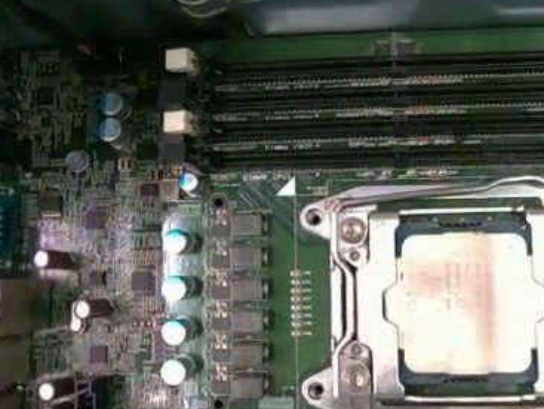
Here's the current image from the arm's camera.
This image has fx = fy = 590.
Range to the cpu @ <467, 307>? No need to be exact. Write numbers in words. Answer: one hundred seventy-five millimetres
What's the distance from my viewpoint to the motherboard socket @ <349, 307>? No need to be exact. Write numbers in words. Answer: one hundred eighty-four millimetres
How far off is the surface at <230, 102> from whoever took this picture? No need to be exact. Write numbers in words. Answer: one hundred ninety-nine millimetres
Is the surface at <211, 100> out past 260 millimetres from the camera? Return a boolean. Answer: false
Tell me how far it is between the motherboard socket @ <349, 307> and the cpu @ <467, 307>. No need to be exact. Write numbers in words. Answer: thirty-seven millimetres
